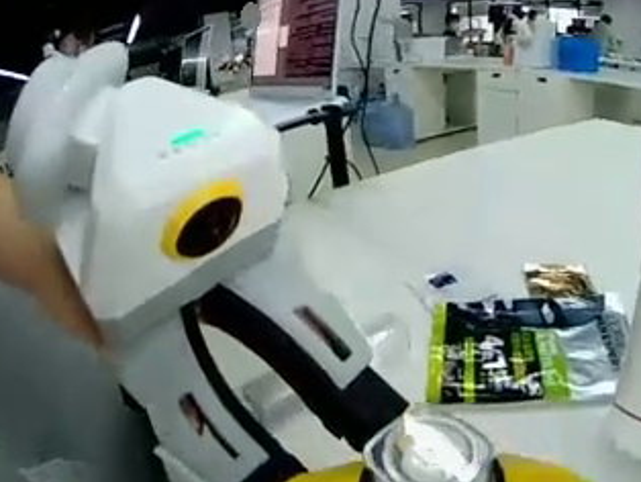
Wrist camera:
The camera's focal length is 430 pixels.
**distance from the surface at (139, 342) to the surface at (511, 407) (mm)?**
About 218 mm

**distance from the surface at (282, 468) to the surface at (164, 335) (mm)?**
About 59 mm

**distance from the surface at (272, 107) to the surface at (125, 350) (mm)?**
About 616 mm

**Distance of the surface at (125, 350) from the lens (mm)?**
About 131 mm

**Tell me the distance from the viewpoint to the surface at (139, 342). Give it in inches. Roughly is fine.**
About 5 in

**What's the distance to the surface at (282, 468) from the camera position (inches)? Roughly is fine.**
About 5 in

